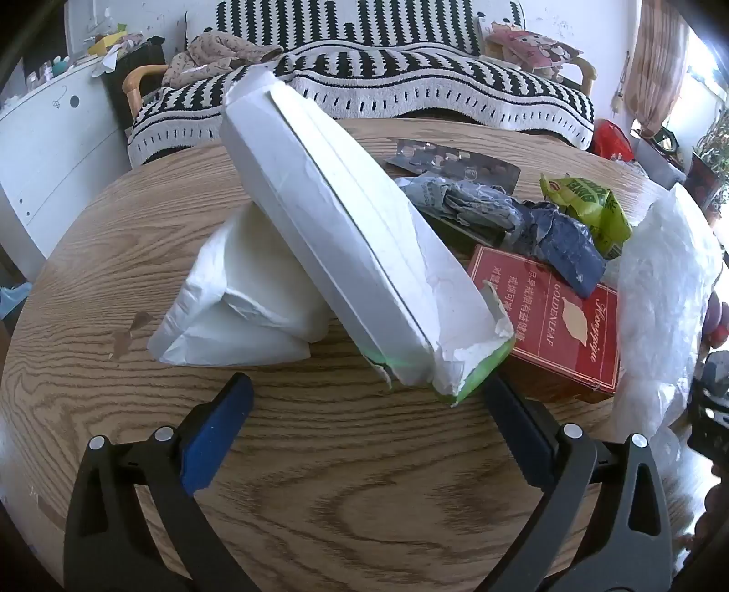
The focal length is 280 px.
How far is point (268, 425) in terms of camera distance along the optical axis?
0.106 metres

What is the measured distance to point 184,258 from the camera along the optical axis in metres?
0.166

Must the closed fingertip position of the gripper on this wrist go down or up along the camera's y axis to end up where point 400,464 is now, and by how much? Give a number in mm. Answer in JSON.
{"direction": "down", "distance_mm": 33}

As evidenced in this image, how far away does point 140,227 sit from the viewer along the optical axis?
7.66 inches

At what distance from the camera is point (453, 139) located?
10.54 inches

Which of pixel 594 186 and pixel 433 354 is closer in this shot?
pixel 433 354

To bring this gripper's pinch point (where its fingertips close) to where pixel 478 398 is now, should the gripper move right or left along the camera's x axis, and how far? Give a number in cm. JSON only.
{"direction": "right", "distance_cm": 5.0}

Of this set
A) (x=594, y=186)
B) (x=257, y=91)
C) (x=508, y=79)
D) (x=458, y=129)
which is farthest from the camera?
(x=508, y=79)

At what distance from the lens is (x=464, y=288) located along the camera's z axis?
93 mm

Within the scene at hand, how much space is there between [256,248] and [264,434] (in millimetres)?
78

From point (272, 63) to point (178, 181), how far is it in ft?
2.236

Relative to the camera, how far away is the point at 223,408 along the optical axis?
0.082 m

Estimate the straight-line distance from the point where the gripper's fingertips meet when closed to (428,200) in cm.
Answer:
9.7

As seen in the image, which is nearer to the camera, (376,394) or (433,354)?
(433,354)

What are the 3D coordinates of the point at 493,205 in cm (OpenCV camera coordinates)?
(6.8, -4.8, 13.4)

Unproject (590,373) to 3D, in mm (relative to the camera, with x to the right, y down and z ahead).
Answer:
(97, 34, 89)

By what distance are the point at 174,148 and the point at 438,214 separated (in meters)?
0.885

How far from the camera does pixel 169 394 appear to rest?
11.1cm

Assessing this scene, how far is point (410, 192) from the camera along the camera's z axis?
0.151m

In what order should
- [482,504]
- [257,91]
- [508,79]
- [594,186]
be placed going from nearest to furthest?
[257,91], [482,504], [594,186], [508,79]

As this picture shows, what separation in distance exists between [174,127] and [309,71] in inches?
16.93

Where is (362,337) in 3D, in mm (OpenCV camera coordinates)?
(-1, 12, 77)

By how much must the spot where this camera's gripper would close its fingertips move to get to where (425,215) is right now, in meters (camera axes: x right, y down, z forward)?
(0.036, -0.082, 0.029)

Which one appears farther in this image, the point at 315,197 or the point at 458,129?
the point at 458,129

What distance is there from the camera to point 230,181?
22.4 cm

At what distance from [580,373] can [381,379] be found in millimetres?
89

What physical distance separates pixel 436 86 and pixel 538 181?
1.983 feet
